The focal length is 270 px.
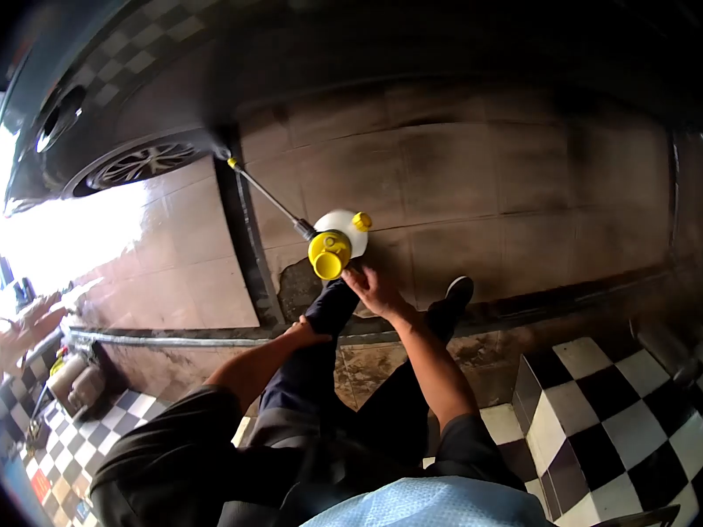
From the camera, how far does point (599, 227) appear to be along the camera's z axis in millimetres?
851

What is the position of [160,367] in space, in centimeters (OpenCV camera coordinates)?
(-133.4, 71.0, 143.2)

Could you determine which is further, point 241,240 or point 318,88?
point 241,240

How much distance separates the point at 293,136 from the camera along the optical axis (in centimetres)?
98.4

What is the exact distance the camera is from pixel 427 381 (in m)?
0.42

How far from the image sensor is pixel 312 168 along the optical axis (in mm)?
1016

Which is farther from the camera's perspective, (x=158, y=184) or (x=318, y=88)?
(x=158, y=184)

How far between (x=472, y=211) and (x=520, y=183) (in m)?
0.25

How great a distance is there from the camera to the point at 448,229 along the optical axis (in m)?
1.02

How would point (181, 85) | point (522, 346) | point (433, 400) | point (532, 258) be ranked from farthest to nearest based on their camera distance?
point (522, 346) > point (532, 258) > point (181, 85) > point (433, 400)

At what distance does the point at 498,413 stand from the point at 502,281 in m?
0.89

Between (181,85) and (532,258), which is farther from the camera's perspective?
(532,258)

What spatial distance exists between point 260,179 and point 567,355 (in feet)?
5.49

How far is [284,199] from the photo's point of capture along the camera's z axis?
1056 millimetres

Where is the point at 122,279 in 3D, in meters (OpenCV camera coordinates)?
(-1.585, 0.107, 1.368)

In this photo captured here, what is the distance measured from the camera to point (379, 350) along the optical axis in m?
1.24

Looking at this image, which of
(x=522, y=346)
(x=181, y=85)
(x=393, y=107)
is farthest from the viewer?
(x=522, y=346)

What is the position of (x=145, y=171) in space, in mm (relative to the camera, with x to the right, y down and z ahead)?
(-882, -391, 856)

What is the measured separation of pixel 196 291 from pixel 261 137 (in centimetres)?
82.5

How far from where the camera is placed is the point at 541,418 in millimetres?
826

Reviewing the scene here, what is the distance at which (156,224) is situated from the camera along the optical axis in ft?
3.84

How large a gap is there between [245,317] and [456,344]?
40.24 inches

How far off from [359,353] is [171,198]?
1209 millimetres
